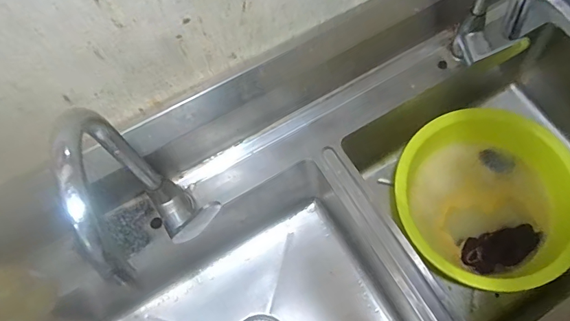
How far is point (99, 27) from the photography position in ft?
1.64

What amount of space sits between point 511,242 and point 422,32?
46.5 cm

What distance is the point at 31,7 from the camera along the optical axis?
0.45m

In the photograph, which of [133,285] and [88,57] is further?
[133,285]

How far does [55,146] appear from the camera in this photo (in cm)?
60.7

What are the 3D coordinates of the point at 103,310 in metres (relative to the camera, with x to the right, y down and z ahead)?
(-0.287, 0.242, 0.694)

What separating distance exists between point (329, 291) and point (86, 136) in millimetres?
552

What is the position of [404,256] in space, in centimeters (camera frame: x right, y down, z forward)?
(18.6, 14.8, 62.3)

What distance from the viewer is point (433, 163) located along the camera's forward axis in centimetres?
84.2

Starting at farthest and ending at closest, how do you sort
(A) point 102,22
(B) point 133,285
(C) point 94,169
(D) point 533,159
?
(D) point 533,159, (B) point 133,285, (C) point 94,169, (A) point 102,22

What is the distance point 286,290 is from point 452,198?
1.313 ft

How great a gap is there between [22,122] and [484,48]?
2.258 feet

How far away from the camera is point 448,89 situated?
105.0cm

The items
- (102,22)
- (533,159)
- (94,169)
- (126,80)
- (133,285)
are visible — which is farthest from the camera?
(533,159)

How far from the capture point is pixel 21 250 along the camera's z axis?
619mm

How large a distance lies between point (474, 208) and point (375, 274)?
0.27m

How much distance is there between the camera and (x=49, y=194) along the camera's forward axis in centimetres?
63.3

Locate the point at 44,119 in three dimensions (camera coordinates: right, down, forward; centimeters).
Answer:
(-29.7, -4.9, 56.7)

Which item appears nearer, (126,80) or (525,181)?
(126,80)

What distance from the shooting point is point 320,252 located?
0.91m

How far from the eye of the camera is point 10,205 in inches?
23.72

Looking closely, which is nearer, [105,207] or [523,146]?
[105,207]

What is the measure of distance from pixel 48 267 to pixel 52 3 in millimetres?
382
